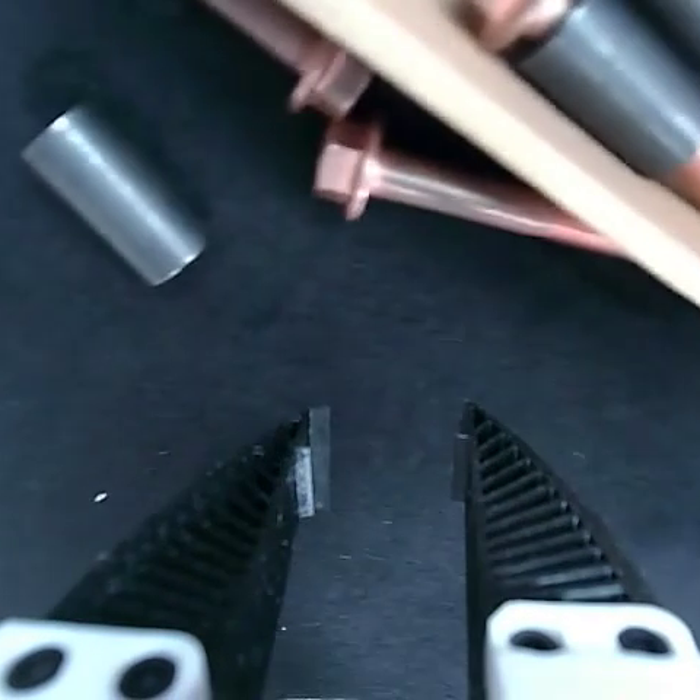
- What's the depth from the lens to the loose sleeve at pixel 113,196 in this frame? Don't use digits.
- One hundred thirty-six millimetres.
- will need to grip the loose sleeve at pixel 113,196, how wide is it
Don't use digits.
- Seventeen millimetres.
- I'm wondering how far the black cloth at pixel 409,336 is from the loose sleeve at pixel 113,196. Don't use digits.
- Sixty-nine millimetres.
